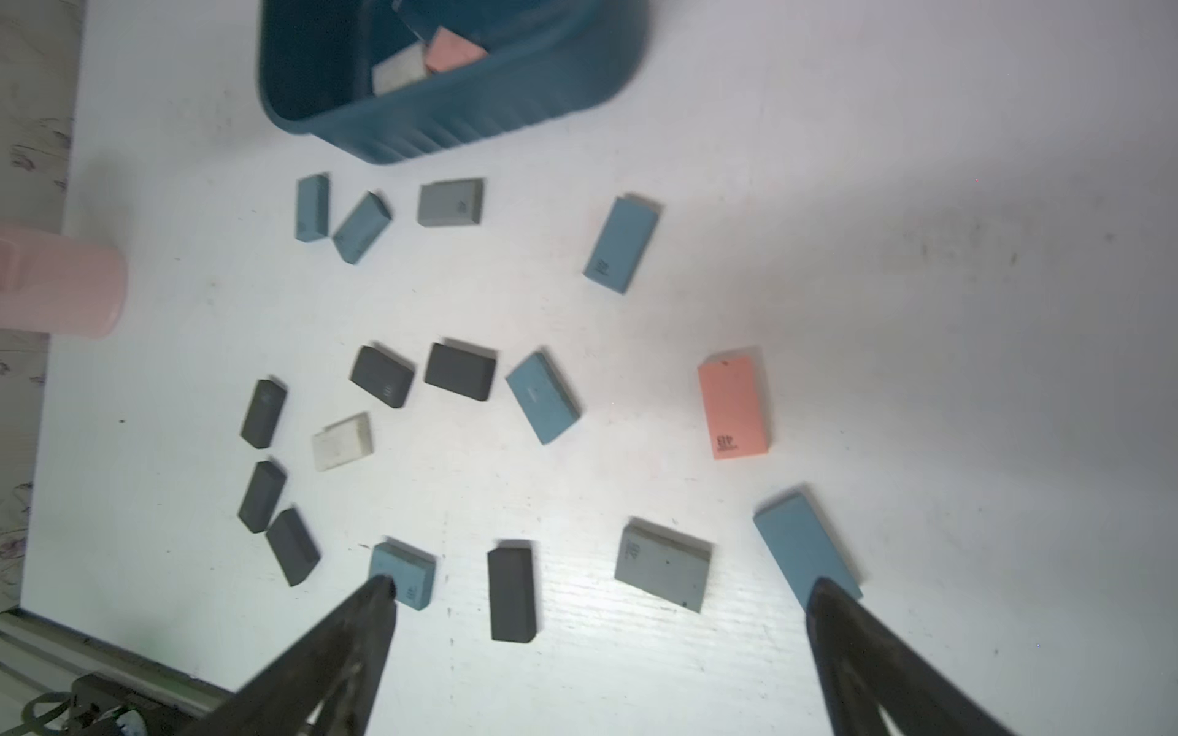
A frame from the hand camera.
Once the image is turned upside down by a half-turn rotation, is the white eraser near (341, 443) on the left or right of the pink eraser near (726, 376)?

right

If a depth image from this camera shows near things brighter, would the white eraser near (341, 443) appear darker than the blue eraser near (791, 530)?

yes

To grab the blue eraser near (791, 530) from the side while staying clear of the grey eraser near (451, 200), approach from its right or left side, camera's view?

right

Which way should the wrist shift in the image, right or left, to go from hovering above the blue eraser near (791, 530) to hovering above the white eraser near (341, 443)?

left

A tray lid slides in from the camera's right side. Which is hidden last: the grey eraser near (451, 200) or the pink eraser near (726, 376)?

the grey eraser

